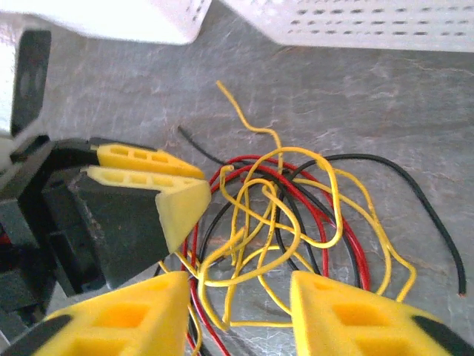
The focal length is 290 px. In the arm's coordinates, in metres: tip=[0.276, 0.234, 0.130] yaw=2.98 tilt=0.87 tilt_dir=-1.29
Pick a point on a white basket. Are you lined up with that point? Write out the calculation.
White basket: at (432, 25)
Where the gripper would land, going straight down: (318, 275)
Gap right in the image ≈ 0.084 m
Gap up in the image ≈ 0.136 m
Image right, in the arm's axes = (cos(yaw), sin(yaw)) = (cos(2.98), sin(2.98)) = (-0.987, 0.161)
Image up, in the arm's axes = (-sin(yaw), cos(yaw)) = (-0.161, -0.987)
Move = gap right × image right + gap up × image up = 0.084 × (-0.987, 0.161) + 0.136 × (-0.161, -0.987) = (-0.105, -0.121) m
Goal = tip + move = (0.276, 0.234) + (-0.105, -0.121) = (0.171, 0.113) m
Length of the move = √((-0.105)² + (-0.121)²) = 0.160 m
Lined up (within 0.02 m)? 0.160 ≥ 0.02, so no
